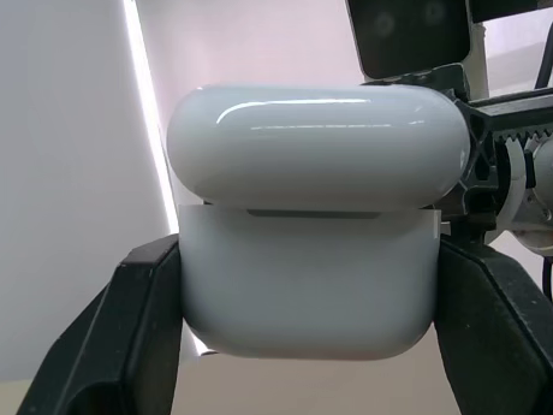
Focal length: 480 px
In this picture, how far from the camera is the white case seen at 309,230 (cm)? Number only.
Answer:
8.7
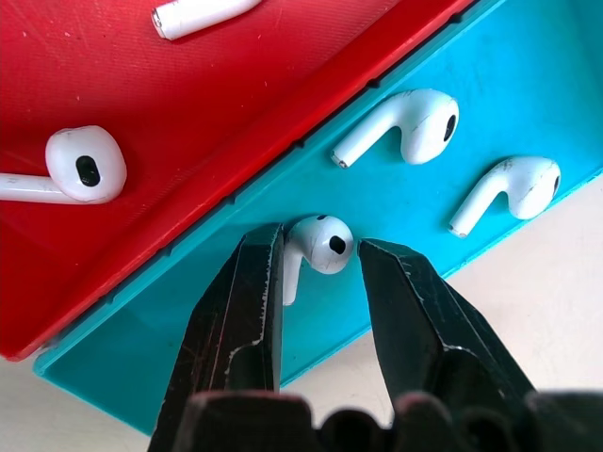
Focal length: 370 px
In this picture, how far from the camera is the earbuds seen at 315,250 (cm)? Number only.
Answer:
9.4
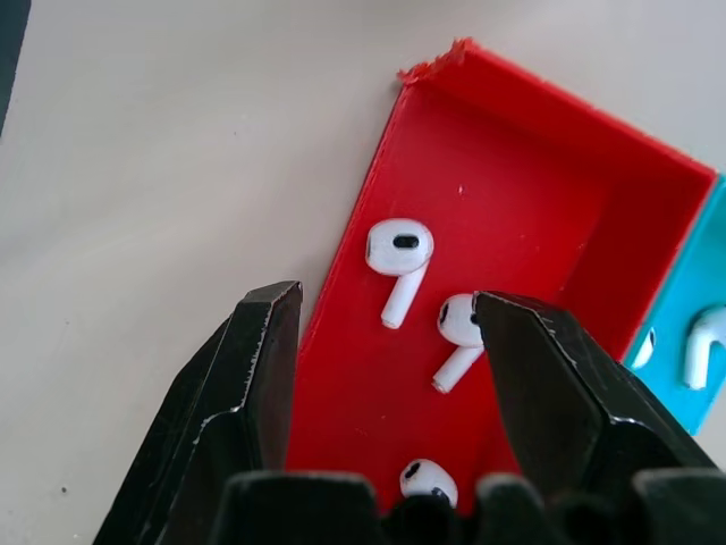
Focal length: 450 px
In this picture, how far from the camera is the spot at 266,315 (cm)? Number only.
Answer:
8.2
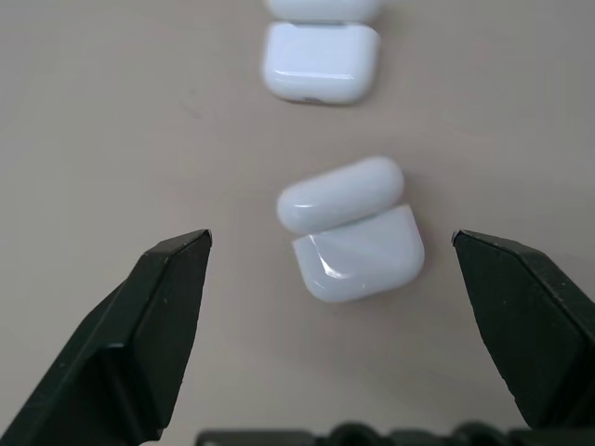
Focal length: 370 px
In this picture, how far from the camera is the open white case seen at 353,229 (cm)? Number only.
Answer:
12.9
